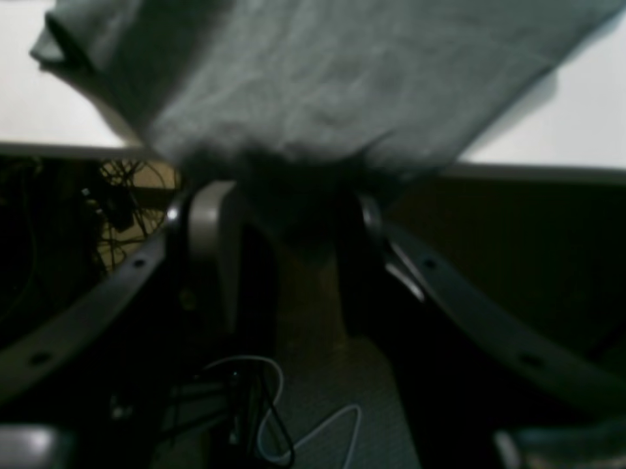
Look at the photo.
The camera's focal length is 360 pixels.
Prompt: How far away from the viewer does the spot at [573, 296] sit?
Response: Around 84.4 centimeters.

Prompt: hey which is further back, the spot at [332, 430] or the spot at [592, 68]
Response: I think the spot at [332, 430].

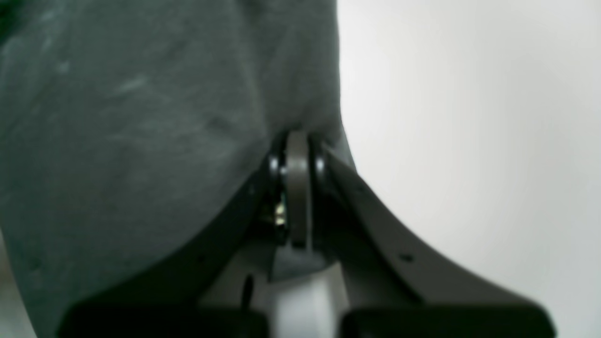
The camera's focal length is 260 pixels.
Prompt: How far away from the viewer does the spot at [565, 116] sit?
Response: Around 13.8 centimeters.

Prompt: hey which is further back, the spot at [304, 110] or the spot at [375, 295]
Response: I think the spot at [304, 110].

